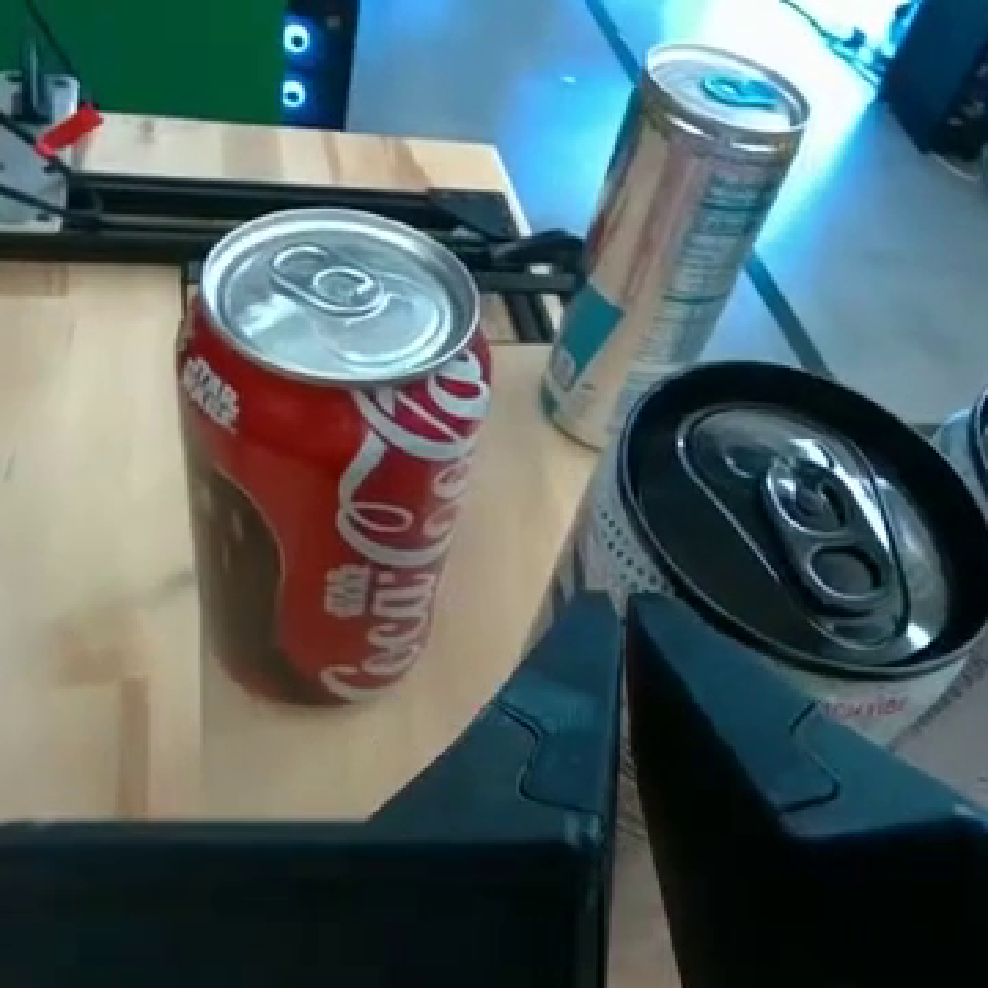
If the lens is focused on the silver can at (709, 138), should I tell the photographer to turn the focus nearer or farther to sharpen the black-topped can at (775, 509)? nearer
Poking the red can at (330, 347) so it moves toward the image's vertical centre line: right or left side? left
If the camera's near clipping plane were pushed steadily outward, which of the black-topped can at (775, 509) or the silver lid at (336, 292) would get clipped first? the black-topped can
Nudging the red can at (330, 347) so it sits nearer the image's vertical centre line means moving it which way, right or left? right
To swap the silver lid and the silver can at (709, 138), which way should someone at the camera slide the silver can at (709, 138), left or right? left
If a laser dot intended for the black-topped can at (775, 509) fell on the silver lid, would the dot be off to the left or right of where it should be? left
